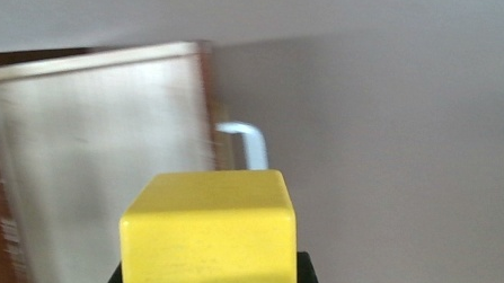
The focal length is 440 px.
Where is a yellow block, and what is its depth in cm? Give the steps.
Pixel: (209, 237)
Endpoints: (123, 274), (295, 270)
Apparent size = sqrt((295 - 123)^2 + (274 - 270)^2) = 172 px
Physical size: about 5.2 cm
Distance from the camera = focal length * physical size / apparent size = 440 * 5.2 / 172 = 13.3 cm
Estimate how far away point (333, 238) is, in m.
0.55
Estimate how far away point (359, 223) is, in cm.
54.0
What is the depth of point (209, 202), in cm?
13.8
